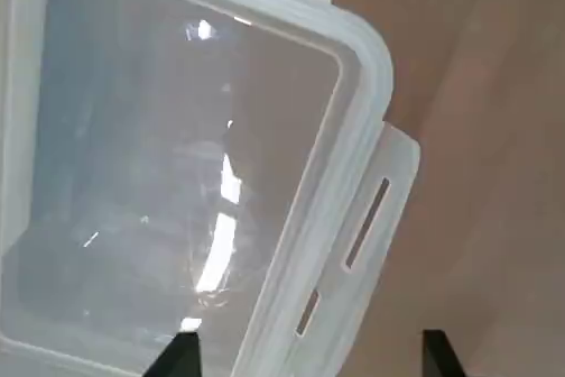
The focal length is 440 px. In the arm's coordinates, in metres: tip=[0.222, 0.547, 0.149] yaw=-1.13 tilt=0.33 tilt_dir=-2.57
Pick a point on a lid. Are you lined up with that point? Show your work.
Lid: at (192, 102)
Where the gripper would land: (316, 177)
Gap right in the picture ≈ -0.073 m
Gap up in the picture ≈ 0.050 m
Picture right, in the arm's axes = (cos(yaw), sin(yaw)) = (cos(-1.13), sin(-1.13)) = (0.427, -0.904)
Picture up, in the arm's axes = (-sin(yaw), cos(yaw)) = (0.904, 0.427)
Move = gap right · picture right + gap up · picture up = -0.073 · (0.427, -0.904) + 0.050 · (0.904, 0.427) = (0.014, 0.087) m
Target = tip + move = (0.222, 0.547) + (0.014, 0.087) = (0.236, 0.634) m
Distance to move = √(0.014² + 0.087²) = 0.088 m
Lined up (within 0.02 m)? 0.088 ≥ 0.02, so no
